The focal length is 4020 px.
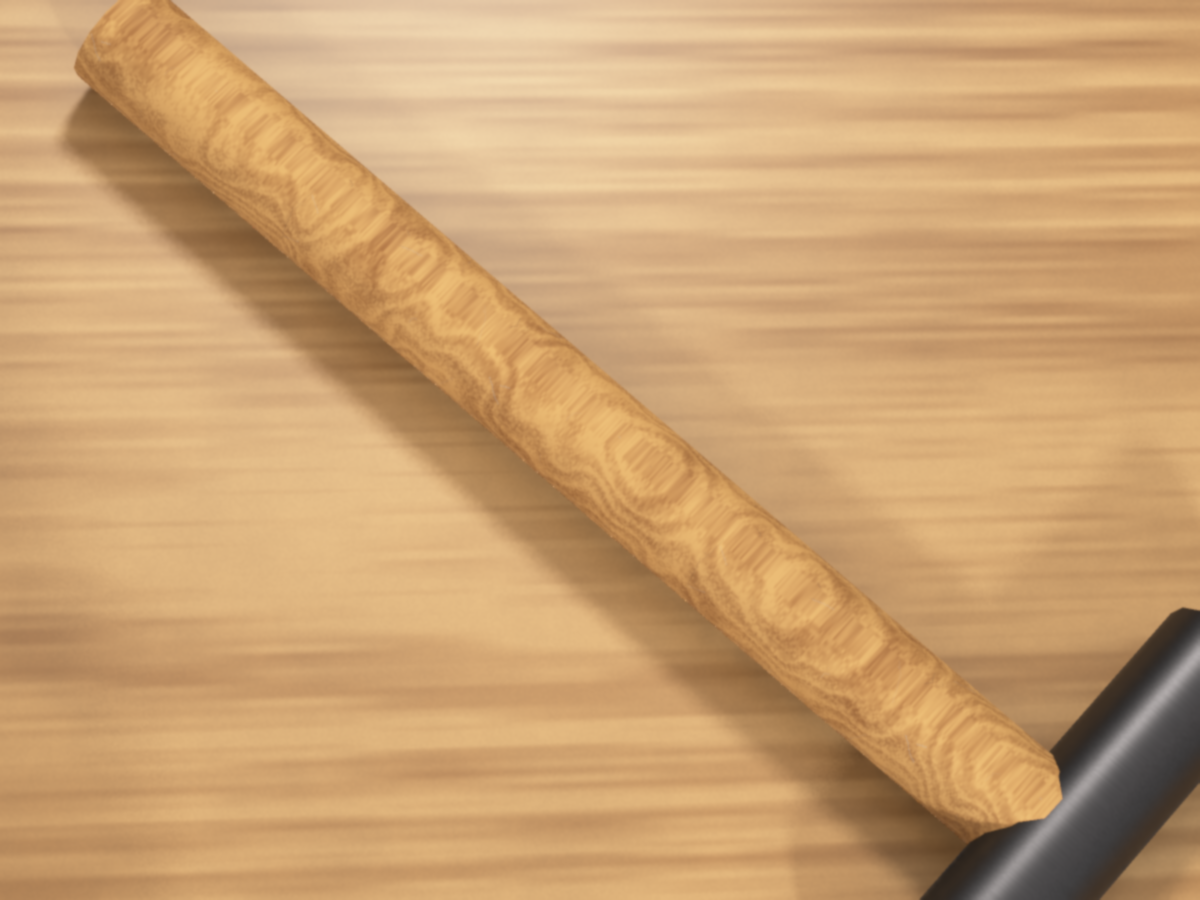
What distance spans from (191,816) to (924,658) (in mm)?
150

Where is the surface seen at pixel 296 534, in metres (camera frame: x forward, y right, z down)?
(0.826, -0.062, 0.017)

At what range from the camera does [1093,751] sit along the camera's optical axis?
31.66 inches

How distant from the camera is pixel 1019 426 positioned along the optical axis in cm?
85.6

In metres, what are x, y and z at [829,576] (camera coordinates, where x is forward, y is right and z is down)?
(0.812, 0.046, 0.026)

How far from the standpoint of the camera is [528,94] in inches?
34.30

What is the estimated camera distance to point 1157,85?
0.89 metres

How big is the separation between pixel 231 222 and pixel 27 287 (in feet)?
0.15

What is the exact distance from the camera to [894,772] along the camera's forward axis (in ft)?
2.65

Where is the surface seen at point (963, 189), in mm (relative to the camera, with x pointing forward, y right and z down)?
(876, 79, -57)

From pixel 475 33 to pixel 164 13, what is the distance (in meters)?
0.07

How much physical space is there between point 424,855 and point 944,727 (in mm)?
107

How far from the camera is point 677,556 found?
0.81 meters

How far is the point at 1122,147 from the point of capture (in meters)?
0.89

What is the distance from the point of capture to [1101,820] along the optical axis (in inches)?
31.39

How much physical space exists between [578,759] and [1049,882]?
0.324 feet

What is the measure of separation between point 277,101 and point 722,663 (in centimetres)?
14.9

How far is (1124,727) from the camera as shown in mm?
806
